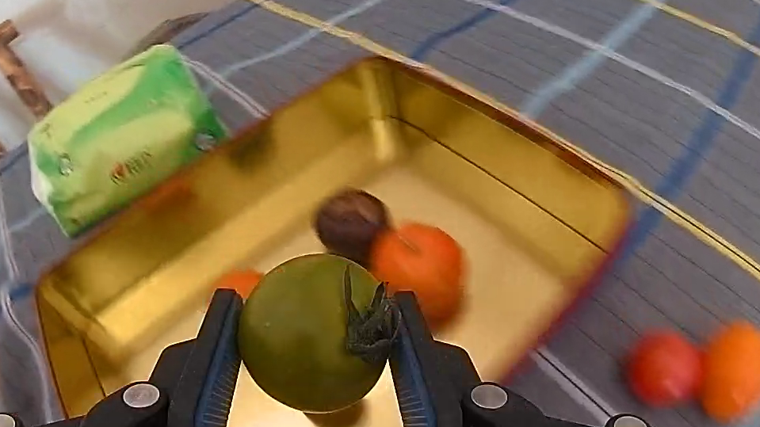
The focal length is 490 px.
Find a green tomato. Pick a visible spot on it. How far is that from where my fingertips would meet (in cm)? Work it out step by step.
Where the fingertips would meet: at (315, 311), depth ≈ 12.9 cm
Green tomato: at (311, 337), depth ≈ 9.9 cm
Forward = object depth - fingertip depth = 9.9 - 12.9 = -3.0 cm
Right of the fingertips ≈ -0.1 cm
Down from the fingertips ≈ -0.3 cm
Total distance = √(forward² + right² + down²) = √((-3.0)² + (-0.1)² + (-0.3)²) = 3.0 cm
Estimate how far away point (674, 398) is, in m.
0.13
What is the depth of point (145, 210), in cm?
24.5
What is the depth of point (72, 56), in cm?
90.8
